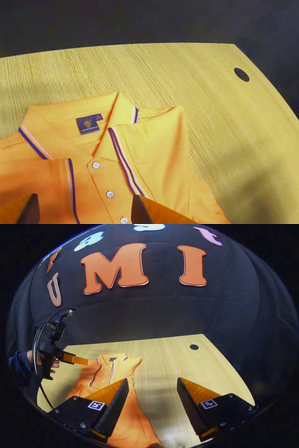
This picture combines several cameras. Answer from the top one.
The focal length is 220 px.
Say which is nearer to the lens: the orange shirt near column 88, row 181 or the surface at column 136, row 31.
Answer:
the orange shirt near column 88, row 181
Who's closer to the camera, the surface at column 106, row 72 or the surface at column 112, row 115?
Answer:
the surface at column 112, row 115
At what distance from the camera does the surface at column 11, row 142 appear? Measure in cm.
Answer:
approx. 25 centimetres
